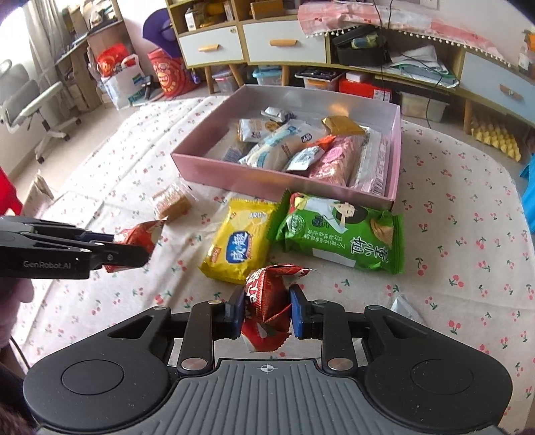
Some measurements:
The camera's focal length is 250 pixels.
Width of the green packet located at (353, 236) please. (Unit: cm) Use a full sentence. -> Width-wise, the green packet located at (353, 236) comes in at 5.0 centimetres.
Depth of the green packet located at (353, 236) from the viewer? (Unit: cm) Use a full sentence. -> In camera coordinates, the green packet located at (353, 236) has a depth of 18.7 centimetres.
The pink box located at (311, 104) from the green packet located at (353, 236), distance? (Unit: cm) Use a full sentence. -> Between the pink box located at (311, 104) and the green packet located at (353, 236), the distance is 26.0 centimetres.
